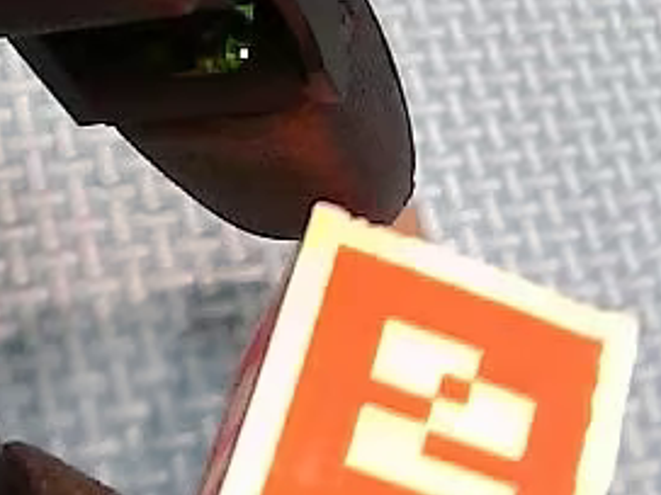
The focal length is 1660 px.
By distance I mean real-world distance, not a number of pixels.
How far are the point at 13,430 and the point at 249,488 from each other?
0.042 meters

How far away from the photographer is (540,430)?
0.154m

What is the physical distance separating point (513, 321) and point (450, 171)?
5.2cm

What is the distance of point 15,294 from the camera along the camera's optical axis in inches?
7.26

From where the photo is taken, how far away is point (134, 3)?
126mm

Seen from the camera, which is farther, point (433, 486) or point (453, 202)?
point (453, 202)

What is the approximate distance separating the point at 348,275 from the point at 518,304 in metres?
0.017

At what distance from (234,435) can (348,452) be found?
0.039ft

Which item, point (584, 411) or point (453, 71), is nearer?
point (584, 411)

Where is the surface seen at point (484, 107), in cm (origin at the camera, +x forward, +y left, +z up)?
(21.5, -2.0, 1.8)

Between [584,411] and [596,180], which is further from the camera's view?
[596,180]

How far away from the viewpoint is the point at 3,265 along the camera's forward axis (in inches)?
7.32

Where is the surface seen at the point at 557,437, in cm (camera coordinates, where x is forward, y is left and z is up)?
(15.4, -2.2, -1.8)

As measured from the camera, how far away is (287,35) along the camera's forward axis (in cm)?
13.7

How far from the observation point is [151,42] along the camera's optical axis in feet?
0.474

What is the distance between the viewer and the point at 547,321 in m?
0.160

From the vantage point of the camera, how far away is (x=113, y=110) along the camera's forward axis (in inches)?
5.79

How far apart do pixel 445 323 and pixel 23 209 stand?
0.192 feet

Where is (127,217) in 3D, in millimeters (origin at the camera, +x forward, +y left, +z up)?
(193, 24, 4)

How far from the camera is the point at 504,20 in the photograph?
224 mm

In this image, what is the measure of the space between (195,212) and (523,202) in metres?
0.043
